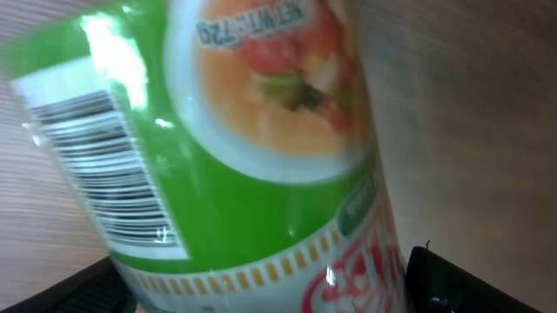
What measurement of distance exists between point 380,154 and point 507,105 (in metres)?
0.063

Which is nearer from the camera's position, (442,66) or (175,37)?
(175,37)

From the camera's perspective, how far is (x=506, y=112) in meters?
0.134

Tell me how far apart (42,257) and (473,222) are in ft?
0.844

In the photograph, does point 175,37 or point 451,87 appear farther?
point 451,87

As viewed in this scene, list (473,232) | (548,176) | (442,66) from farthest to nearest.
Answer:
(473,232) > (548,176) > (442,66)

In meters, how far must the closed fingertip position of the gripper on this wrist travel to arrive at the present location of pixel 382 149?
0.078

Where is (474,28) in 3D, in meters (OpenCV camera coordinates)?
(0.078, -0.050, 0.109)

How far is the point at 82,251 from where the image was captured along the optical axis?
0.153m

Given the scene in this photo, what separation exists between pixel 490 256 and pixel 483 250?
12 mm

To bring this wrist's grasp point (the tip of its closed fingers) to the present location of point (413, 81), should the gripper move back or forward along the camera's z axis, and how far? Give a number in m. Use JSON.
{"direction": "forward", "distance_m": 0.024}

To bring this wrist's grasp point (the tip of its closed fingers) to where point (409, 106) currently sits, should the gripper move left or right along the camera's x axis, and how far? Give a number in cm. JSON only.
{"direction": "right", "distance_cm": 6.0}

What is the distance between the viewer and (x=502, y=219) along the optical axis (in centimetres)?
18.5

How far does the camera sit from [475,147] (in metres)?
0.145

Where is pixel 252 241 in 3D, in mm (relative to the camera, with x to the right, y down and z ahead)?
(-4, 16, 54)

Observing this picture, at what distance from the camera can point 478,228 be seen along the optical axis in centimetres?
18.6

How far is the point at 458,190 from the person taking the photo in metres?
0.163

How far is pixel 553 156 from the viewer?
0.156 metres

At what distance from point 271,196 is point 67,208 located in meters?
0.129

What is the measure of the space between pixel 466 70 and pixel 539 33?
0.029 m

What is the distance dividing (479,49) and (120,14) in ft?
0.428

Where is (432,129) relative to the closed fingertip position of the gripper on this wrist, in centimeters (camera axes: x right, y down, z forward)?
(7.5, -4.7, 4.0)

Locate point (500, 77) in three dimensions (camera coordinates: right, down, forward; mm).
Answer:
(99, -34, 123)

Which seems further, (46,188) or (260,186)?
(46,188)

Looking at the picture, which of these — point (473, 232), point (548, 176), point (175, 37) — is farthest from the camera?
point (473, 232)

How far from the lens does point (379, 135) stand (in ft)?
0.435

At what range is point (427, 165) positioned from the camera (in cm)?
14.8
